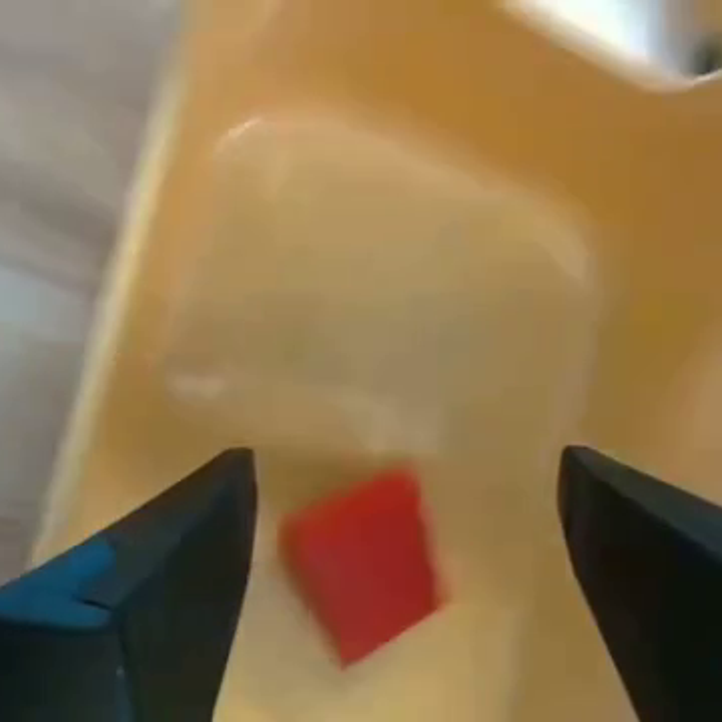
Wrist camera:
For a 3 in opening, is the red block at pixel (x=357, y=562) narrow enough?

Yes

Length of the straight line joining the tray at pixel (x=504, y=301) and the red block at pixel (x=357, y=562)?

Measured in 3D, the distance from the tray at pixel (x=504, y=301) to the red block at pixel (x=357, y=562) is 7.9 cm.

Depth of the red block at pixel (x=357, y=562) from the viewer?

Measured from the camera, the red block at pixel (x=357, y=562) is 15.6 cm away.

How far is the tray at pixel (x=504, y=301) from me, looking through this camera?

The depth of the tray at pixel (x=504, y=301) is 17.8 cm.

